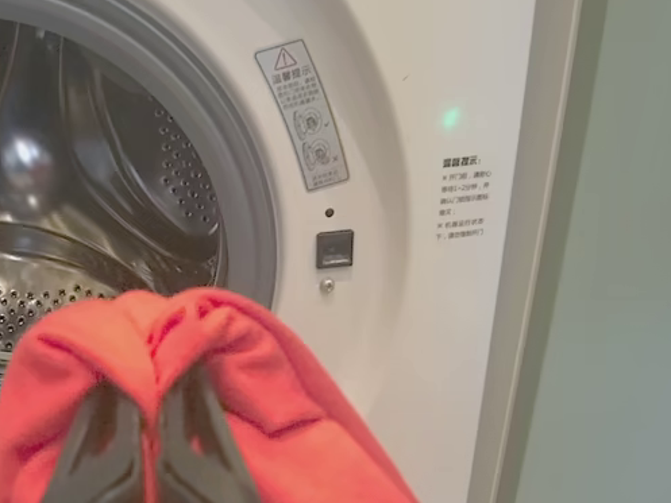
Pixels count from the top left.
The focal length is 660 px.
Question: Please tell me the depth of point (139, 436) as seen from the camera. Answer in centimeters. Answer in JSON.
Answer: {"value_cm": 8.4}

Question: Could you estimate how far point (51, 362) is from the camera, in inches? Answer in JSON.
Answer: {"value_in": 3.7}

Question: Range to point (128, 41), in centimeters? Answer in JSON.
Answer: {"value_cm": 31.8}

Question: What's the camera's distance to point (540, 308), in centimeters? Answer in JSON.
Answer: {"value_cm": 45.7}

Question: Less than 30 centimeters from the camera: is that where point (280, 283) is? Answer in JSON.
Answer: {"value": false}

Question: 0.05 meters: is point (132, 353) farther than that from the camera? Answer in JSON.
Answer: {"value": true}

